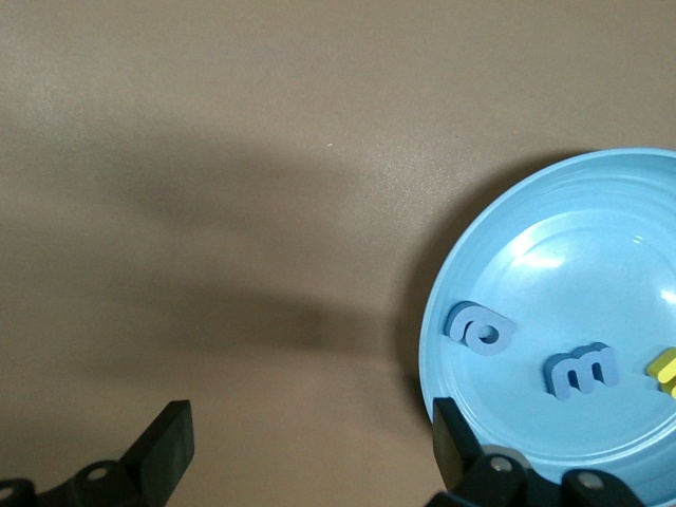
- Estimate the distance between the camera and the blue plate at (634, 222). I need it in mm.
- Maybe 211mm.
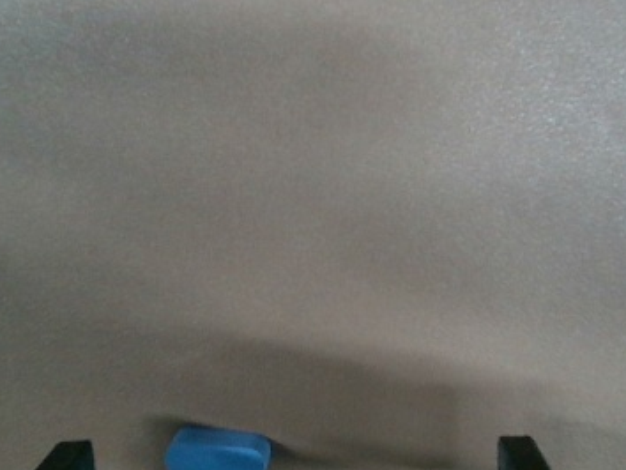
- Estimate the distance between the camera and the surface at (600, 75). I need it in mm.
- Maybe 144mm.
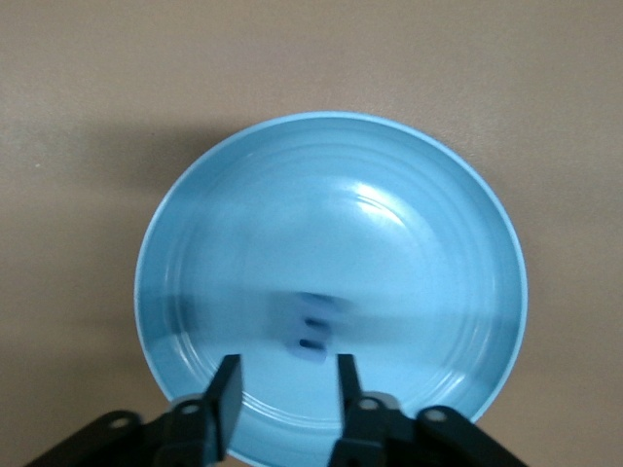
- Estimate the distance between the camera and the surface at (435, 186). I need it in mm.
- Maybe 185mm.
